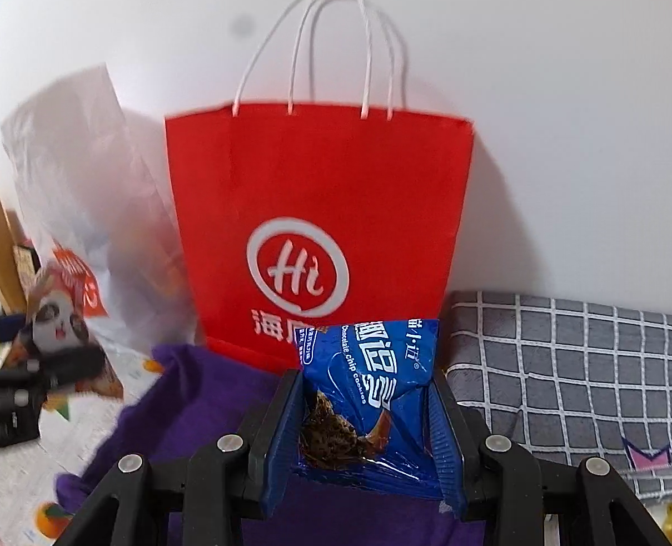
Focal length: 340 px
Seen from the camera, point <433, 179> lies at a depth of 20.2 cm.
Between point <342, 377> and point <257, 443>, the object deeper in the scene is point <342, 377>.
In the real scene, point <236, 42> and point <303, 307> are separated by 26.8 cm, point to point.
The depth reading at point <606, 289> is 30.6 cm.
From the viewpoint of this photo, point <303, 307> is 27.5 cm away.
